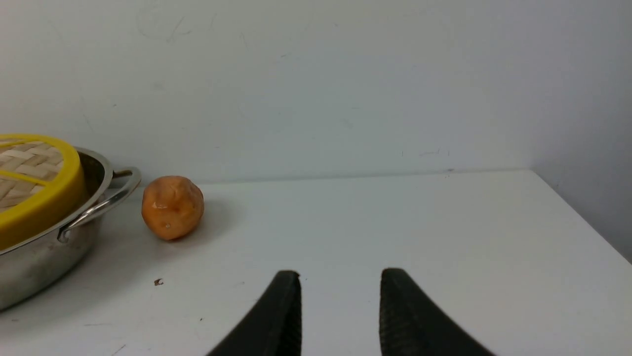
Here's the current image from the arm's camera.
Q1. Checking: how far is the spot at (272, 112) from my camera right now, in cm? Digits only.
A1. 55.8

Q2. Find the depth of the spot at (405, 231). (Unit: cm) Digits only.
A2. 48.0

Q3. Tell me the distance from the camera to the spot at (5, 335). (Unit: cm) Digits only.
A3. 36.8

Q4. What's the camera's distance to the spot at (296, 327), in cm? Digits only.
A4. 10.4

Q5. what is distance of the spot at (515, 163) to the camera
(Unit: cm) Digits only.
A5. 59.9

